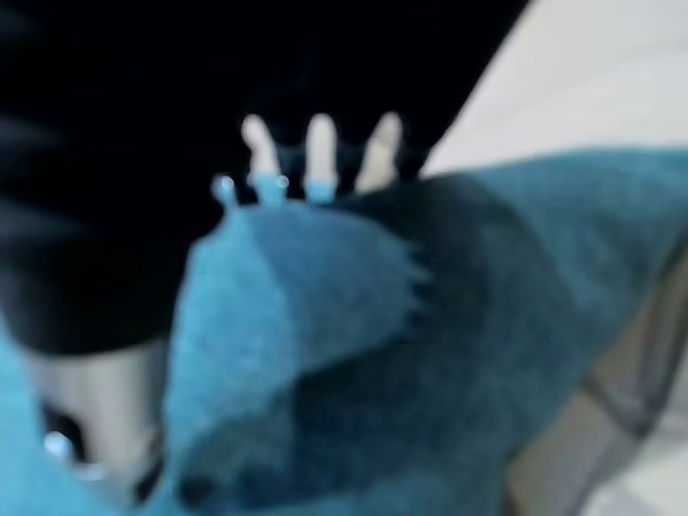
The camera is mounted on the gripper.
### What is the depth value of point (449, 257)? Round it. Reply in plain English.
4 inches.

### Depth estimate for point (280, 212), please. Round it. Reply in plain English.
Point (280, 212) sits about 4 inches away.

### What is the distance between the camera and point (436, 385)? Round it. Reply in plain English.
Approximately 3 inches.

